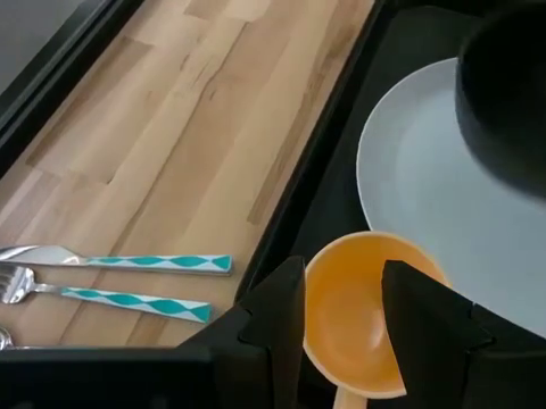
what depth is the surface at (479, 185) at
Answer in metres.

approximately 0.301m

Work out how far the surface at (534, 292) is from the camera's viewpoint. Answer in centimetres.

approximately 26.1cm

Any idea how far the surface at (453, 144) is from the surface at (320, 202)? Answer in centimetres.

approximately 13.4cm

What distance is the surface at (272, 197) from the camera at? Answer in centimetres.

approximately 32.3cm

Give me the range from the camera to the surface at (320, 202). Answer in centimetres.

approximately 31.6cm

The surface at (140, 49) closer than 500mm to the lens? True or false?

true

